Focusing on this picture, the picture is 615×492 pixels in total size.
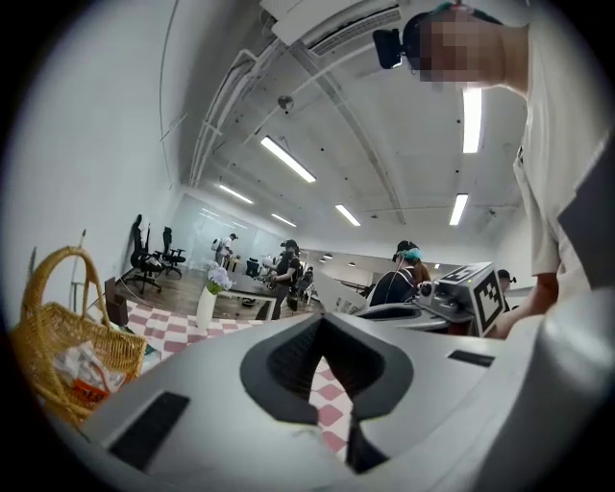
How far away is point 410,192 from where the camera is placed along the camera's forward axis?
9.891 ft

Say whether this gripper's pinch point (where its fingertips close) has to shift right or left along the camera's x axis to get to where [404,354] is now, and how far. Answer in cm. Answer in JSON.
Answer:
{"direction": "right", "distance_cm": 3.2}

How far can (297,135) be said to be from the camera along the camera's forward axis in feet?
8.201

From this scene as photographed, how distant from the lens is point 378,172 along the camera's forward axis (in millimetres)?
2667

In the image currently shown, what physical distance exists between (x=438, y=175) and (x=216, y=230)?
618.8cm

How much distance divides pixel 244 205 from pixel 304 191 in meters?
2.300

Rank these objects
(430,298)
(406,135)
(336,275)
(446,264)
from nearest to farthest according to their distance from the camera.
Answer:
(430,298), (406,135), (446,264), (336,275)

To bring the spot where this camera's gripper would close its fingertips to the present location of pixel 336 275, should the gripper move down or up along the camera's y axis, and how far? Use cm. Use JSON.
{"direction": "down", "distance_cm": 124.2}

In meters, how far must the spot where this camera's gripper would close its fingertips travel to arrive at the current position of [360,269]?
5.255

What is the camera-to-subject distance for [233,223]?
15.430 ft

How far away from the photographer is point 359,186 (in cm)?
357.7

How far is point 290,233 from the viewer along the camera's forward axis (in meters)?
6.233

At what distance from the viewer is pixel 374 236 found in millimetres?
4783

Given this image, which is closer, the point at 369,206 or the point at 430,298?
the point at 430,298

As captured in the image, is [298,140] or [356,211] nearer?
[298,140]

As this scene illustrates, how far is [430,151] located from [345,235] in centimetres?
385.2

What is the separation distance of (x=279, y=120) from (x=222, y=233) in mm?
3924

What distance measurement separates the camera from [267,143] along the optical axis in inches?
74.39

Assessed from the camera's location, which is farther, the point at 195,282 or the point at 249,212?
the point at 249,212

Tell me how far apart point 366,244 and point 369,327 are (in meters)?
5.073

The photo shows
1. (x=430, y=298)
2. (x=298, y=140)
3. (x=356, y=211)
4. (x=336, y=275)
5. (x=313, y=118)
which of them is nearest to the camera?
(x=430, y=298)

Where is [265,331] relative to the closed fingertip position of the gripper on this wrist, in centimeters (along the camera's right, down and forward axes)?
(-3.7, -0.3, -3.9)

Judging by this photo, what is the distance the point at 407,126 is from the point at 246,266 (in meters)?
5.723

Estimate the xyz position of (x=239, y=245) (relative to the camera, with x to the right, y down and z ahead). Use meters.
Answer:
(-2.770, 0.151, 4.808)

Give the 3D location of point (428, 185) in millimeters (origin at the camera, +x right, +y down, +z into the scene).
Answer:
(2393, -1202, 2594)

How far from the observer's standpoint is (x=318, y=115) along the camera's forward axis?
1.958 metres

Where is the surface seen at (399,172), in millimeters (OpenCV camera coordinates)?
(1656, -1400, 2568)
